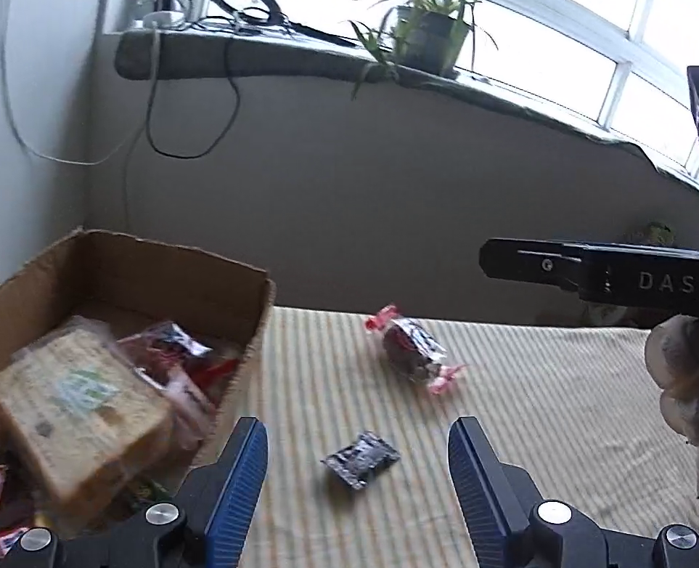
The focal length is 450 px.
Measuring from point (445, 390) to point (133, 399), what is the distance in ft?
0.746

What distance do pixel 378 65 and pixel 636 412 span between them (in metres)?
0.581

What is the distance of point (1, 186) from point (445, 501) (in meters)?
0.518

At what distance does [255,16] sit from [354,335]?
1.160 meters

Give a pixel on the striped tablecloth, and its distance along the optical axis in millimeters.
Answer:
(512, 411), 331 millimeters

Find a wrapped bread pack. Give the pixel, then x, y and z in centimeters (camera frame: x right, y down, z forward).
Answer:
(84,404), at (-14.0, 6.1, 19.9)

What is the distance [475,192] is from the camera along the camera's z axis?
2.564 ft

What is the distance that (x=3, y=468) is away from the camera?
0.164 metres

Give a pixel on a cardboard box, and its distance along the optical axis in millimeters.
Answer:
(251, 295), 304 millimeters

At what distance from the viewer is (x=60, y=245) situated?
27.7cm

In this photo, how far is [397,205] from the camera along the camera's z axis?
769 millimetres

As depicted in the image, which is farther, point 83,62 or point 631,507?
point 83,62

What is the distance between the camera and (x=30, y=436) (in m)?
0.174

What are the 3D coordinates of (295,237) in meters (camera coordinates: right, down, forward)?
(-0.093, -0.080, 0.766)

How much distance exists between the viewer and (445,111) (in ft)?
2.277

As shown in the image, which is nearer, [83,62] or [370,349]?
[370,349]

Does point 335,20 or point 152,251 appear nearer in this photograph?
point 152,251

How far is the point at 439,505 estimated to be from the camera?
0.244 m

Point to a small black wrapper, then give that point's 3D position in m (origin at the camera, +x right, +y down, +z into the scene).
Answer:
(361, 458), at (0.007, 0.104, 0.252)

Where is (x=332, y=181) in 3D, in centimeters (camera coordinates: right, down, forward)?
(-2.9, -16.9, 72.5)

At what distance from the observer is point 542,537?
67mm
